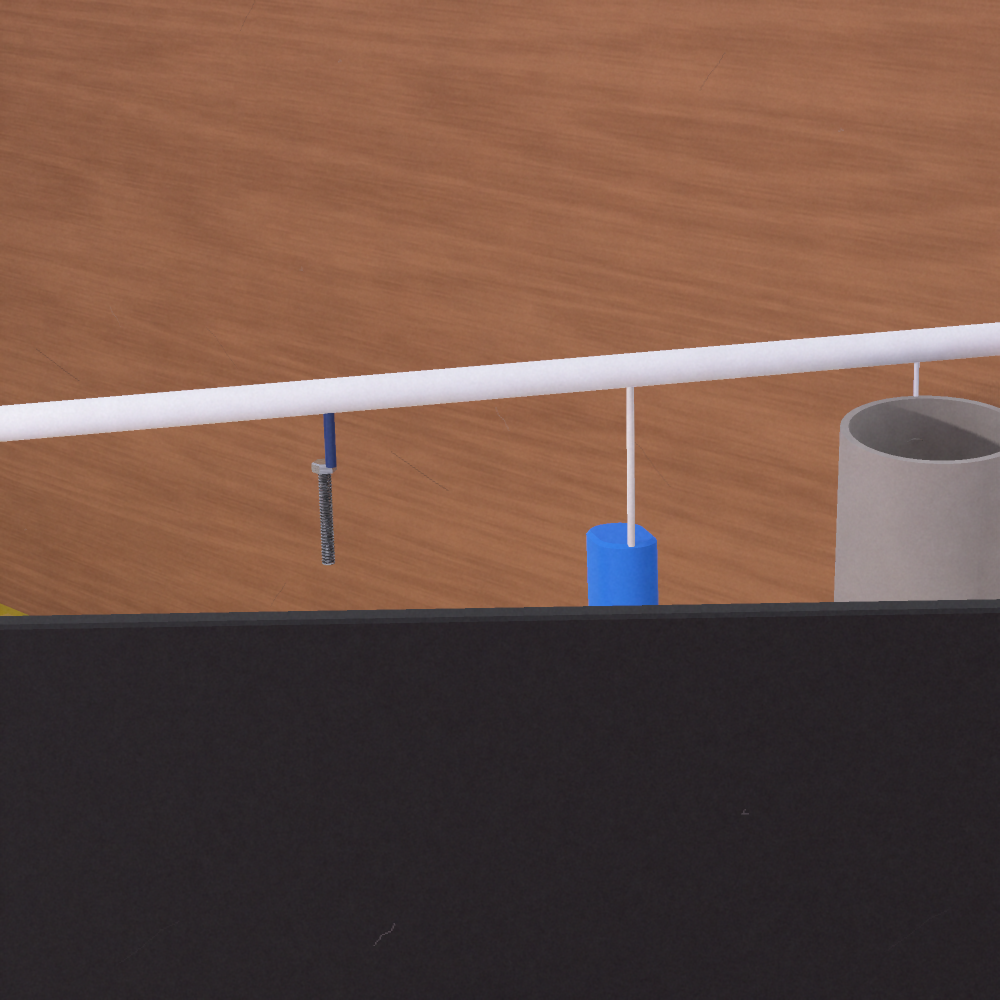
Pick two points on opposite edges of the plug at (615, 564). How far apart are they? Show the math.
Physical size ≈ 2.7 cm
Endpoints: (587, 565), (657, 563)
Size in the image = √((657 - 587)² + (565 - 563)²) = 70 px
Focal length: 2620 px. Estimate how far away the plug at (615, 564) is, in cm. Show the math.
Depth = focal length · physical size / size in the image = 2620 · 2.7 / 70 = 101.1 cm
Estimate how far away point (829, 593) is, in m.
1.31
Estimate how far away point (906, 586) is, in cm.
92.9
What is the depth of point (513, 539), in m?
1.47
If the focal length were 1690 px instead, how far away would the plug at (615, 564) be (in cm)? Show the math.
Depth = focal length · physical size / size in the image = 1690 · 2.7 / 70 = 65.2 cm
